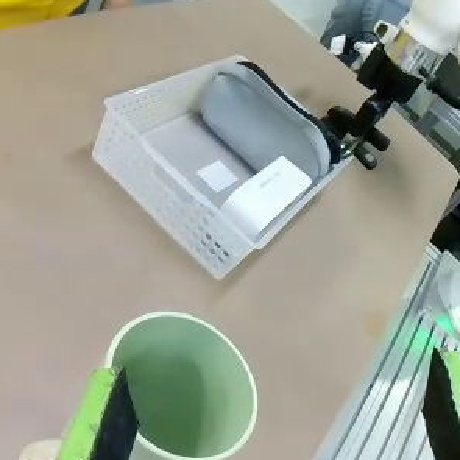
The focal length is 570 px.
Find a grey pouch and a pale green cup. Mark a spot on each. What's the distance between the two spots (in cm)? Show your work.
Grey pouch: pixel (247, 109), depth ≈ 70.3 cm
Pale green cup: pixel (192, 385), depth ≈ 34.2 cm
Offset across the image ≈ 23.5 cm
Depth offset = 70.3 - 34.2 = 36.1 cm
Distance = sqrt(offset across the image^2 + depth offset^2) = sqrt(23.5^2 + 36.1^2) = 43.1 cm
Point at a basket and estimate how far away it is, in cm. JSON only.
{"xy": [136, 148], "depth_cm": 54.9}
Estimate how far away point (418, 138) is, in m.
1.107
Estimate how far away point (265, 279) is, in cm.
61.2
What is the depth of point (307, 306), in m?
0.620
